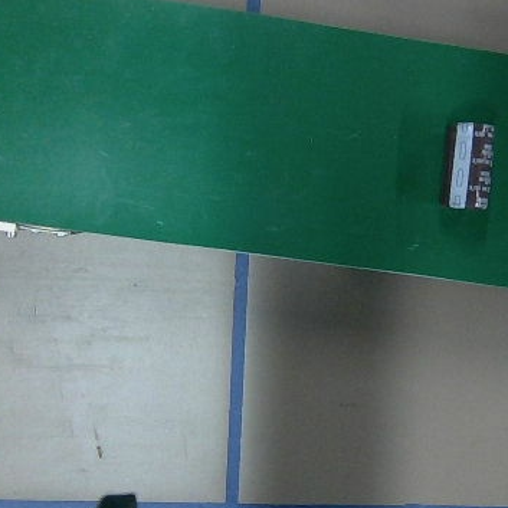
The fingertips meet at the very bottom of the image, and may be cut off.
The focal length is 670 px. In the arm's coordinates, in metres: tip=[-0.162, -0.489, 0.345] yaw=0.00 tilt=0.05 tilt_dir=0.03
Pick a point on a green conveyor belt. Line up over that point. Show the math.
Green conveyor belt: at (68, 107)
Spot straight below the gripper: (277, 295)
Offset right in the image ≈ -0.132 m
Offset up in the image ≈ 0.132 m
Image right, in the arm's axes = (cos(yaw), sin(yaw)) = (cos(0.00), sin(0.00)) = (1.000, 0.000)
Image up, in the arm's axes = (-sin(yaw), cos(yaw)) = (0.000, 1.000)
Move = offset right * image right + offset up * image up = -0.132 * (1.000, 0.000) + 0.132 * (0.000, 1.000) = (-0.132, 0.132) m
Goal = tip + move = (-0.162, -0.489) + (-0.132, 0.132) = (-0.294, -0.357) m
Length of the move = sqrt((-0.132)^2 + 0.132^2) = 0.187 m
Already lined up (within 0.02 m)? 0.187 >= 0.02, so no
